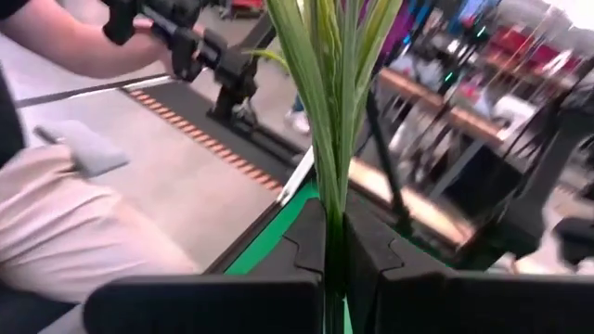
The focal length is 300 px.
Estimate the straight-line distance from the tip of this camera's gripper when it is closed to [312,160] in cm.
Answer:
46.0

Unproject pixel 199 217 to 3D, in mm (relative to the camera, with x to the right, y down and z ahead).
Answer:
(-461, 249, 1422)

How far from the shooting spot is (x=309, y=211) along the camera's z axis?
92mm

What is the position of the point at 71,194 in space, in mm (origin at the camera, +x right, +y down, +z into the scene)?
(-445, 58, 589)

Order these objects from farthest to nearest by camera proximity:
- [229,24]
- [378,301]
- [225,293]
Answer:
1. [229,24]
2. [378,301]
3. [225,293]

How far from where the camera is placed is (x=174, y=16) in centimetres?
47.9

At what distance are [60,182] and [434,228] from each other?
772 millimetres

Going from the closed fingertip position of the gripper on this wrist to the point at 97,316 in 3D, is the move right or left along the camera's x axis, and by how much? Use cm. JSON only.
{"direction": "left", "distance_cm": 3.4}

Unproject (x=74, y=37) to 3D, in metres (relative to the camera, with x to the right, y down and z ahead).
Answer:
(-0.390, -0.225, 0.523)

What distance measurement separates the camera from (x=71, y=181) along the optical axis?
618 mm

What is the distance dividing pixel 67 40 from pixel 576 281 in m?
0.693

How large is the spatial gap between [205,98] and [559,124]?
2.194 metres

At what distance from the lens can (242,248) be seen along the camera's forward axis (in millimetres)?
442

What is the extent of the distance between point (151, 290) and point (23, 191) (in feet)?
2.319

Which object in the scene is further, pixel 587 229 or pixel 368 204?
pixel 368 204

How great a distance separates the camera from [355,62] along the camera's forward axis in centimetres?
10.0

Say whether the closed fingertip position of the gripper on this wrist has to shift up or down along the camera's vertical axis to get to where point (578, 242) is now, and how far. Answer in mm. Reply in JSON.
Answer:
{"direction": "down", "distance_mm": 95}

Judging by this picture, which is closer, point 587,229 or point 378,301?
point 378,301

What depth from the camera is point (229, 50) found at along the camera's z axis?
1.950 feet

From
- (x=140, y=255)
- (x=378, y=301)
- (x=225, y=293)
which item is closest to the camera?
(x=225, y=293)

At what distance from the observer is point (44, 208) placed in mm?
550

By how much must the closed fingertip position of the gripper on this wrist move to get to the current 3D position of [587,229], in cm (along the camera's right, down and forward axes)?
(41.2, 7.6, 32.3)

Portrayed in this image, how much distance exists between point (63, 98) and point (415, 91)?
201.5 centimetres

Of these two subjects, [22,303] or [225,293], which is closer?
[225,293]

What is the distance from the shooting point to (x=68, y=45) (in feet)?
1.722

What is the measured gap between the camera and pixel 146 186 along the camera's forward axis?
4.775 feet

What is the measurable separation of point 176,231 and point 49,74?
4.852ft
